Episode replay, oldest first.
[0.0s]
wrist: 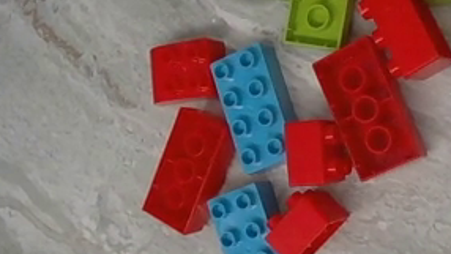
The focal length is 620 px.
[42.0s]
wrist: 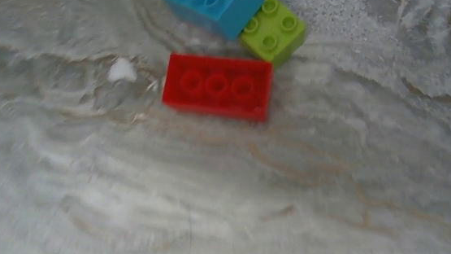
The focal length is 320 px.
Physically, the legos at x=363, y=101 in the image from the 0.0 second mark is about 6.4 centimetres in length.
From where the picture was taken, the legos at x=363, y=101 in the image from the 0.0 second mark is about 29.9 centimetres away.
